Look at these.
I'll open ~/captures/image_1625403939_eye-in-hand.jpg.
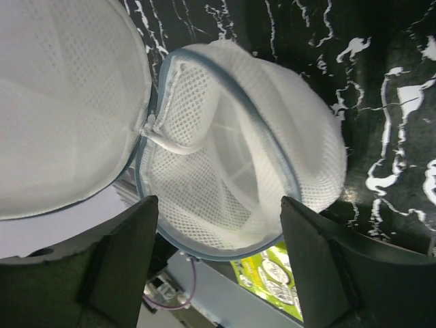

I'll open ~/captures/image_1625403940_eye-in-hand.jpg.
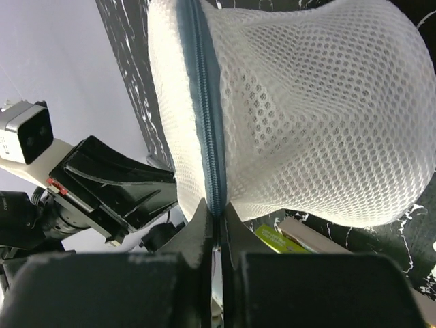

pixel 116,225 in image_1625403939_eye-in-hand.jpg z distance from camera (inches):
3.9
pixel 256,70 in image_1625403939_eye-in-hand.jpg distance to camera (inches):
5.8
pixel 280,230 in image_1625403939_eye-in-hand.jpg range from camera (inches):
7.1
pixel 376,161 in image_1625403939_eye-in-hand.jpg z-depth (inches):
8.3
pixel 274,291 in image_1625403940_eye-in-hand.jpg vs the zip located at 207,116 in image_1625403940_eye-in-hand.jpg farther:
zip located at 207,116 in image_1625403940_eye-in-hand.jpg
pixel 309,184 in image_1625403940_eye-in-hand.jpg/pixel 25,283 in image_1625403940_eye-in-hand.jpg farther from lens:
pixel 309,184 in image_1625403940_eye-in-hand.jpg
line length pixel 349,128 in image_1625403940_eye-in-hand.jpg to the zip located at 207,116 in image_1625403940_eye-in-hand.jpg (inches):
2.9
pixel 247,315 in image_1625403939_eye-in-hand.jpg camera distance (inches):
25.1
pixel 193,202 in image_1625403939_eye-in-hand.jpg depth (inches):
8.6
